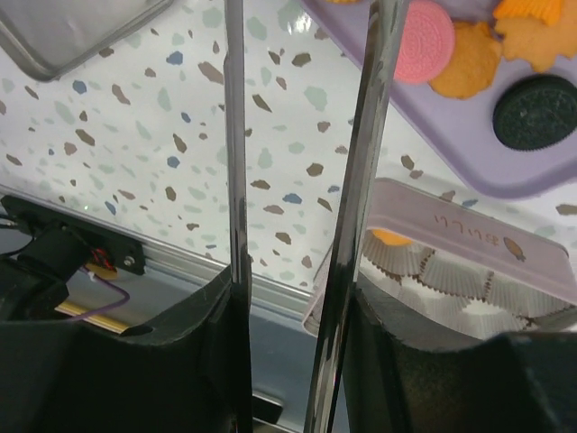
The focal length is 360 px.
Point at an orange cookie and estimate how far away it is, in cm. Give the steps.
Location: (470, 72)
Endpoints: (452, 54), (495, 72)
Size in the image = √((495 - 452)² + (72 - 54)²) = 47 px
Physical size ≈ 2.4 cm
Distance from the camera = focal length × physical size / size in the image = 360 × 2.4 / 47 = 18.4 cm
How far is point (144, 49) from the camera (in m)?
0.266
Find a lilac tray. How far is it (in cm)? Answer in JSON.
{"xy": [455, 126], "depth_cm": 23.8}
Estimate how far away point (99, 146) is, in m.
0.354
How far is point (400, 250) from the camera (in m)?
0.314
